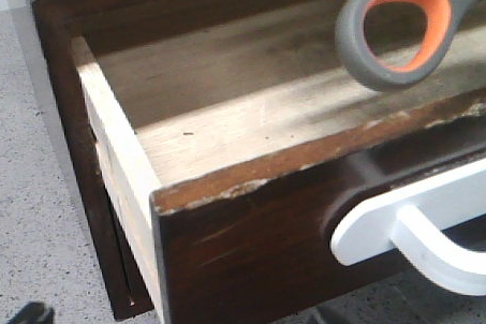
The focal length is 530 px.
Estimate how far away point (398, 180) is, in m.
0.16
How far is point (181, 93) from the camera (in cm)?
28.7
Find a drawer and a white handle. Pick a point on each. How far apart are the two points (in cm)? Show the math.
Drawer: pixel (236, 142), depth ~ 27.1 cm
White handle: pixel (406, 218), depth ~ 16.2 cm
Difference in the image plane ~ 5.2 cm
Depth difference = 27.1 - 16.2 = 10.9 cm
Total distance = sqrt(difference in the image plane**2 + depth difference**2) = sqrt(5.2**2 + 10.9**2) = 12.1 cm
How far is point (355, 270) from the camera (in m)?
0.19
